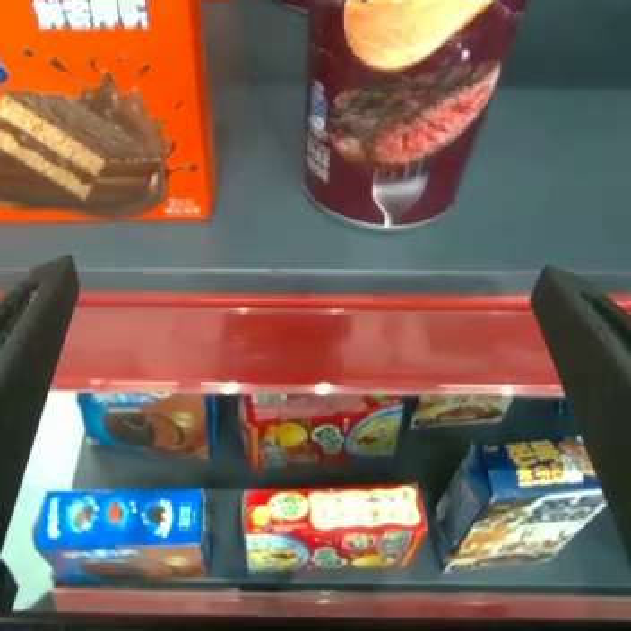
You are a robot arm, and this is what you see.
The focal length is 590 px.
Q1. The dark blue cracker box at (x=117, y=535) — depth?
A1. roughly 45.6 cm

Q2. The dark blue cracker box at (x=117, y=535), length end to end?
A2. roughly 13.5 cm

